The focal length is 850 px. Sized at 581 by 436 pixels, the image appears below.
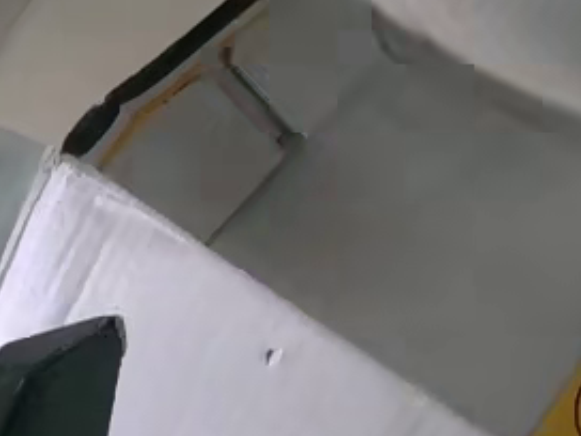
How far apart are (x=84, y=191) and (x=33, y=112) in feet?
0.385

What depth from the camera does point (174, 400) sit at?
0.173 meters

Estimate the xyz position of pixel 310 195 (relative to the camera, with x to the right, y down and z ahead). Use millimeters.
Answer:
(6, -6, 255)

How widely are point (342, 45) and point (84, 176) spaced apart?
0.108 metres

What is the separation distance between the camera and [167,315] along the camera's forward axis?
0.576 feet

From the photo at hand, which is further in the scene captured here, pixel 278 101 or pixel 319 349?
pixel 278 101

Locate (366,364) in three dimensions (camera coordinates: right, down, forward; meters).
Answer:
(0.015, 0.028, 0.159)

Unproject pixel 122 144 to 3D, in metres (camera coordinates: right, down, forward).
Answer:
(-0.041, -0.018, 0.213)

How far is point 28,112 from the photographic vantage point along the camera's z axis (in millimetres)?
292

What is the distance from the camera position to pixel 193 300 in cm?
17.4

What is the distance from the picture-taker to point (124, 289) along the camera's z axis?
18.0 centimetres

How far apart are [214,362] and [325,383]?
24 mm

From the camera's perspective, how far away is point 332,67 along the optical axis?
265 millimetres

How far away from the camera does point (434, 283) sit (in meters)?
0.235

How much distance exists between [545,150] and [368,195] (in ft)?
0.181

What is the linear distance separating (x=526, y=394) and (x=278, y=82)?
0.372 ft

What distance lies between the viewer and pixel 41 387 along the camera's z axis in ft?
0.251

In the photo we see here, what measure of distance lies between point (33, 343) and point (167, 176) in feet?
0.474

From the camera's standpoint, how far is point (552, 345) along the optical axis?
0.221 meters
